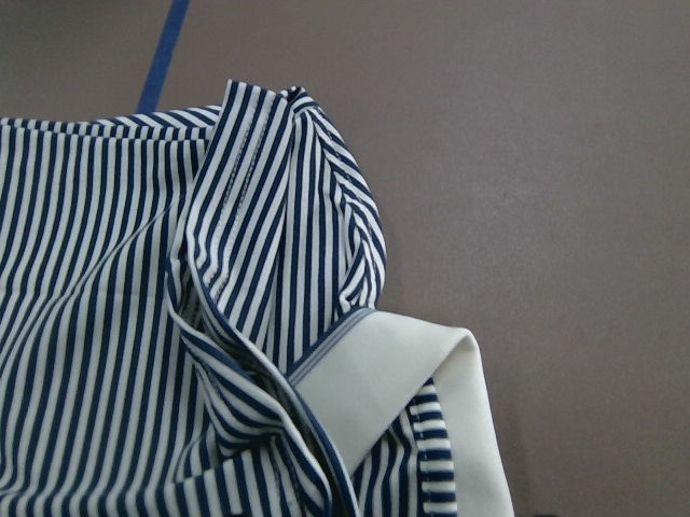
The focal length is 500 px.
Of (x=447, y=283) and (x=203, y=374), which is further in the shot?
(x=447, y=283)

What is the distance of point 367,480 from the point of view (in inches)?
6.85

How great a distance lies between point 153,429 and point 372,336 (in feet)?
0.286

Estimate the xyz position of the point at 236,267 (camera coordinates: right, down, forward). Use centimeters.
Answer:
(-4.5, 0.4, 20.3)

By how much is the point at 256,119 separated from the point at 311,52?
2.93 inches

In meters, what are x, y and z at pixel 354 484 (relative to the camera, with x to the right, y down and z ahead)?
(0.003, 0.080, 0.174)

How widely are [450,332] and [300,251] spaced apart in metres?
0.071

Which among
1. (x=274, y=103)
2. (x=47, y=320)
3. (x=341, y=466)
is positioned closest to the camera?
(x=341, y=466)

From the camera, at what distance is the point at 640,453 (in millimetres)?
181

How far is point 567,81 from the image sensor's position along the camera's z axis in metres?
0.257

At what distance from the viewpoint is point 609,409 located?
7.39 inches

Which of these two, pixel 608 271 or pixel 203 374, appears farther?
pixel 608 271

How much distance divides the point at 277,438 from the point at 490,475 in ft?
0.242

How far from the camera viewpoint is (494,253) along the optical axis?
21.7 centimetres

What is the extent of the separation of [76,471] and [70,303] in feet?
0.208

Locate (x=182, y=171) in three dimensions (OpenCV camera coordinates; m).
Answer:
(-0.074, -0.038, 0.224)

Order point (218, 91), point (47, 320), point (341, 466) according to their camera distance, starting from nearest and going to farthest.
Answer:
point (341, 466) < point (47, 320) < point (218, 91)

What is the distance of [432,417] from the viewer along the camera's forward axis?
17.6cm

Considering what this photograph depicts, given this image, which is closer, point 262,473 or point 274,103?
point 262,473

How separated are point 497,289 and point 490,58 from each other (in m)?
0.132

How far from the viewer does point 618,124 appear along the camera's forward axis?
24.4cm

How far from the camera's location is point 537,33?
0.271m

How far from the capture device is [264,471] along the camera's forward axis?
0.167m
